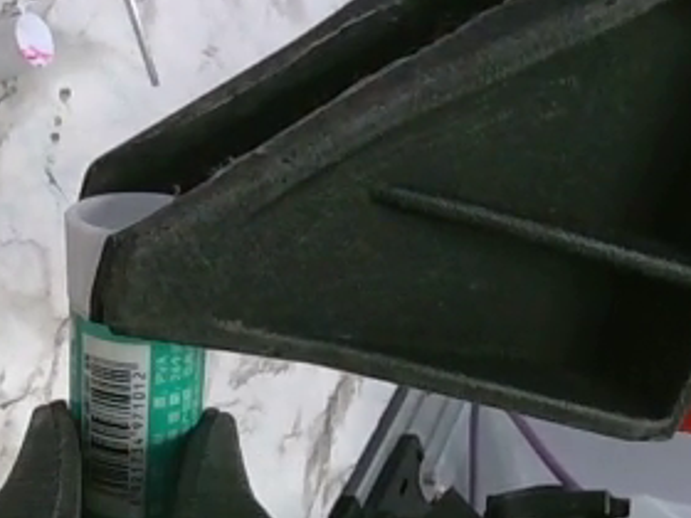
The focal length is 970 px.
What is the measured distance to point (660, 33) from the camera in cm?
12.6

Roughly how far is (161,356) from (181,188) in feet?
0.090

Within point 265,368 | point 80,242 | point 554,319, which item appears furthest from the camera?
point 265,368

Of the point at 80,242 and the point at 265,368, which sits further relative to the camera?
the point at 265,368

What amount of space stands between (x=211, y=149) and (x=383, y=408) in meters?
0.509

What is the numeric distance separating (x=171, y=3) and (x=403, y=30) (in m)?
0.335

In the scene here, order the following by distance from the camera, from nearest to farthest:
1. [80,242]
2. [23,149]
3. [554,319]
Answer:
1. [80,242]
2. [554,319]
3. [23,149]

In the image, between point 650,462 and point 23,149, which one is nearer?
point 23,149

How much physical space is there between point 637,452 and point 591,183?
750 mm

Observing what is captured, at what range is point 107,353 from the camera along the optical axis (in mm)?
122

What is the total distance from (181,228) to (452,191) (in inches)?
1.36

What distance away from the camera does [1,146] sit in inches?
13.30

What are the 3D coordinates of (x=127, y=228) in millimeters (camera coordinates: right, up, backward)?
(-27, 4, -116)

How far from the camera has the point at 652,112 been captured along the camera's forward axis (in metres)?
0.131

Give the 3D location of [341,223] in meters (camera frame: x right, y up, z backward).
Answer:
(-0.001, 0.004, -0.120)

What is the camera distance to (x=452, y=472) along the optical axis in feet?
2.380

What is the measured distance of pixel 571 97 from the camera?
0.125 meters

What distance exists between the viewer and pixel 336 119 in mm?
116

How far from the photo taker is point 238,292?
119 mm

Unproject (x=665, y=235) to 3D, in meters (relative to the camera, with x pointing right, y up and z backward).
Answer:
(0.042, 0.003, -0.138)

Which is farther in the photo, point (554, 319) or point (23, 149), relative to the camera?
point (23, 149)

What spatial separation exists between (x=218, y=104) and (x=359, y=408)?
47.3 centimetres

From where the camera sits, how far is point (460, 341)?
13.5 cm
